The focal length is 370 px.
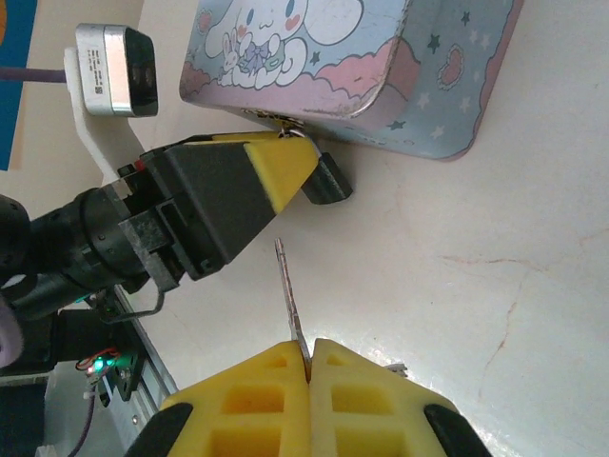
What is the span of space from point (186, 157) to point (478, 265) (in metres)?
0.136

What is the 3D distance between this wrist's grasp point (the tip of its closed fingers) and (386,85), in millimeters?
89

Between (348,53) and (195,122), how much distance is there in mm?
298

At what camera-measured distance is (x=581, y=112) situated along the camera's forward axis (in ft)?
0.463

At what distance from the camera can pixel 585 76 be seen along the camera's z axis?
5.58 inches

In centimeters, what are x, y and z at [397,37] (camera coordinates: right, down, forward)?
(3.1, -6.1, 11.9)

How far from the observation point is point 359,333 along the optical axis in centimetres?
20.5

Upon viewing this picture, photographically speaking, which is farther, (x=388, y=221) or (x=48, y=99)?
(x=48, y=99)

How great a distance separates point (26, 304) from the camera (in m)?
0.214

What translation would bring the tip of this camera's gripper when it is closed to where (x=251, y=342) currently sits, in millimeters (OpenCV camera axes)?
(-38, 51, 182)

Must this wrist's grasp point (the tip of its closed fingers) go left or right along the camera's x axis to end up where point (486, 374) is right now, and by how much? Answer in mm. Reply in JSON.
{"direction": "right", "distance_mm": 76}

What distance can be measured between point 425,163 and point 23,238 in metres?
0.207

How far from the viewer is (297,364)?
0.078 meters

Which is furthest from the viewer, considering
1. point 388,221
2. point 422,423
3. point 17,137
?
point 17,137

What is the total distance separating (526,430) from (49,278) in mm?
242

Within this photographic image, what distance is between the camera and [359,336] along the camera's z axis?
20.5 cm

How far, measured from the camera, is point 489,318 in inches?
6.17

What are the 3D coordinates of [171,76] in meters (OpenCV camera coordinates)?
(-0.163, -0.189, 0.467)

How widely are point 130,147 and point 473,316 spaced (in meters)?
0.196

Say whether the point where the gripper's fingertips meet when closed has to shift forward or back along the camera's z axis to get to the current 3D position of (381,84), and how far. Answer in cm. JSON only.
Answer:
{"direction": "forward", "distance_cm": 2.7}

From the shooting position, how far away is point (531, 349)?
144 mm

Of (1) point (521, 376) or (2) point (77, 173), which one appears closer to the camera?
(1) point (521, 376)

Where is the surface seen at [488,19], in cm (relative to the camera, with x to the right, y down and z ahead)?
(7.6, -8.4, 14.9)

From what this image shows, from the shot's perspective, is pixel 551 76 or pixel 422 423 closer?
pixel 422 423

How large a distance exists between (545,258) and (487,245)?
0.023m

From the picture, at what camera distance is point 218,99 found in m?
0.203

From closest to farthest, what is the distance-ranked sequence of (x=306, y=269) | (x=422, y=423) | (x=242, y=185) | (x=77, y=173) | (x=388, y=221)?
(x=422, y=423) < (x=242, y=185) < (x=388, y=221) < (x=306, y=269) < (x=77, y=173)
